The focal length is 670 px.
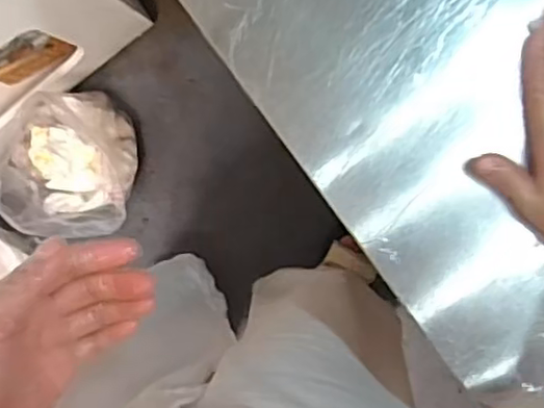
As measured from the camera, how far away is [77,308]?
0.378 metres

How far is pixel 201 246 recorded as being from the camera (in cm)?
136.5

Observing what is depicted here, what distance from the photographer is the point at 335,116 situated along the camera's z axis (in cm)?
47.3

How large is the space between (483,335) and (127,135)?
0.988m

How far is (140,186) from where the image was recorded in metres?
1.360

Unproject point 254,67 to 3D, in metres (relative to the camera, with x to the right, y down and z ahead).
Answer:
(-0.011, -0.093, 0.477)

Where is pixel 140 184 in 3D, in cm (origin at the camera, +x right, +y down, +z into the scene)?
(-25.7, -3.5, 135.9)

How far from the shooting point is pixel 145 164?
135.3 centimetres

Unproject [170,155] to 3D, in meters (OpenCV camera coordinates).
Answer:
(-0.198, -0.091, 1.349)

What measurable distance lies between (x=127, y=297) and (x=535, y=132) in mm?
280

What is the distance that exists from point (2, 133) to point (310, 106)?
874 mm

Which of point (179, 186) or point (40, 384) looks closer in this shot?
point (40, 384)

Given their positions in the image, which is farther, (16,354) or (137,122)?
(137,122)

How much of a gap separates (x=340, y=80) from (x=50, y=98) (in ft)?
2.748

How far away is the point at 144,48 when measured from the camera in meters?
1.308

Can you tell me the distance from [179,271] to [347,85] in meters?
0.718

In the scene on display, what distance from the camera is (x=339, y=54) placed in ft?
1.540

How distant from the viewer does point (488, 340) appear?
0.457m

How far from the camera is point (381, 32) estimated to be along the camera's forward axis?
0.461m

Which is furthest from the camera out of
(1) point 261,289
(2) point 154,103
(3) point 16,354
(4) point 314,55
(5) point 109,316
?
(2) point 154,103

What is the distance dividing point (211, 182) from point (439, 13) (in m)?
0.930

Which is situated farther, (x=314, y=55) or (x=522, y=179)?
(x=314, y=55)

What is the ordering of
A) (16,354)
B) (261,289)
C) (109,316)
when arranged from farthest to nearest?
(261,289), (109,316), (16,354)
